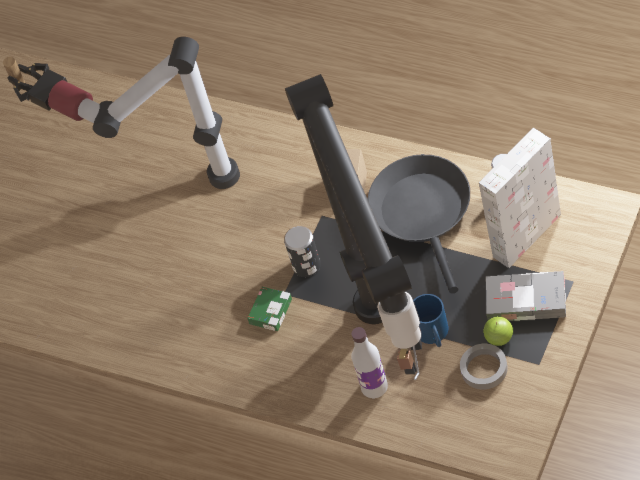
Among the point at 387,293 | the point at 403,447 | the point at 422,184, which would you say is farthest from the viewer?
the point at 422,184

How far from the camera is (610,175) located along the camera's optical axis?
20.834 ft

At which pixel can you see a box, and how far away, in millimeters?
(269, 308), 5220 millimeters

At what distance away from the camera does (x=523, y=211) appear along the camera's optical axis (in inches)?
200.97

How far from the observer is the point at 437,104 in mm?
6584

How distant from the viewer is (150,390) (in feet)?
20.395

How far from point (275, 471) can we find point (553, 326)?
3.897 ft

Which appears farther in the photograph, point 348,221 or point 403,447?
point 403,447

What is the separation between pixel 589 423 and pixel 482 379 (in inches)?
38.82

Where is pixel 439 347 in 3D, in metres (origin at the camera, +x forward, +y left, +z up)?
(5.121, -0.266, -0.240)

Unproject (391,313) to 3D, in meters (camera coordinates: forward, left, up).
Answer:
(4.630, -0.144, -0.148)

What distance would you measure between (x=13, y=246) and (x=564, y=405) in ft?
4.569

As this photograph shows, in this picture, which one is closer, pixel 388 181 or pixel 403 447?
pixel 403 447

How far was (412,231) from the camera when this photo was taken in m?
5.298

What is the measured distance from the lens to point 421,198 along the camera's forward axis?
5.344 m

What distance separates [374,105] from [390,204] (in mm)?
1306

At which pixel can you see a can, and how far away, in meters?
(302, 251), 5.190 meters

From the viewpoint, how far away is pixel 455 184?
17.530 feet

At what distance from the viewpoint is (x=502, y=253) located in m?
5.169
